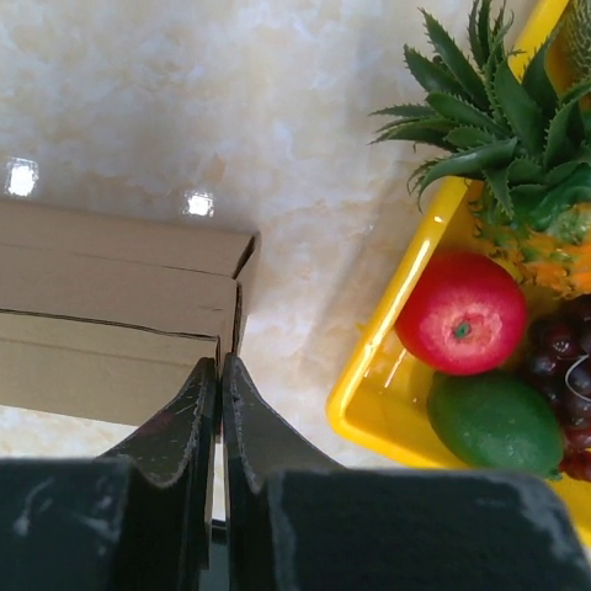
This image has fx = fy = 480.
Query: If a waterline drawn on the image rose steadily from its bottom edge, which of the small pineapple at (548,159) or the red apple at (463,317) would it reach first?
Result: The red apple
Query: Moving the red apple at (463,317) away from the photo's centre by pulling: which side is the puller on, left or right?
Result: Right
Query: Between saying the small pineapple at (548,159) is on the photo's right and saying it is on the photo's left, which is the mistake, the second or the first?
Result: The second
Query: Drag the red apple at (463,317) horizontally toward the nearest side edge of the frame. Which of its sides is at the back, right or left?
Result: Left
